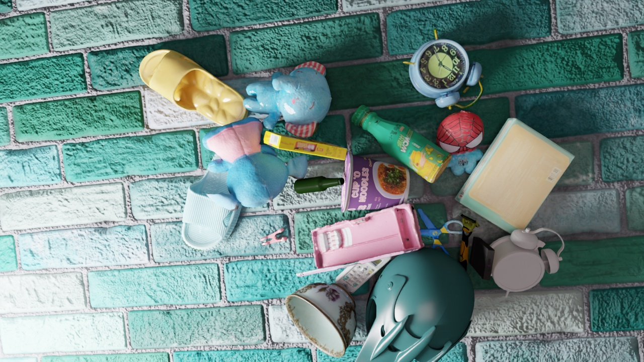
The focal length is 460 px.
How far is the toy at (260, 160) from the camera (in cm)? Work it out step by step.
Edge pixels: (207, 167), (307, 166)
Physical size ≈ 20.2 cm
Size in pixels = sqrt((307 - 207)^2 + (167 - 166)^2) = 100 px
Distance = focal length * physical size / size in pixels = 460 * 20.2 / 100 = 92.9 cm
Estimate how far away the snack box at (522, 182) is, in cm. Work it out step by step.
Edge pixels: (543, 135), (487, 220)
Physical size ≈ 20.0 cm
Size in pixels = sqrt((543 - 487)^2 + (220 - 135)^2) = 102 px
Distance = focal length * physical size / size in pixels = 460 * 20.0 / 102 = 90.2 cm
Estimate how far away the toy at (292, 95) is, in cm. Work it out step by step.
Edge pixels: (243, 100), (331, 100)
Physical size ≈ 17.8 cm
Size in pixels = 331 - 243 = 88 px
Distance = focal length * physical size / size in pixels = 460 * 17.8 / 88 = 93.0 cm
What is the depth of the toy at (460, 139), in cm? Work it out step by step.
Edge pixels: (461, 110), (460, 175)
Physical size ≈ 13.0 cm
Size in pixels = sqrt((461 - 460)^2 + (175 - 110)^2) = 65 px
Distance = focal length * physical size / size in pixels = 460 * 13.0 / 65 = 92.0 cm
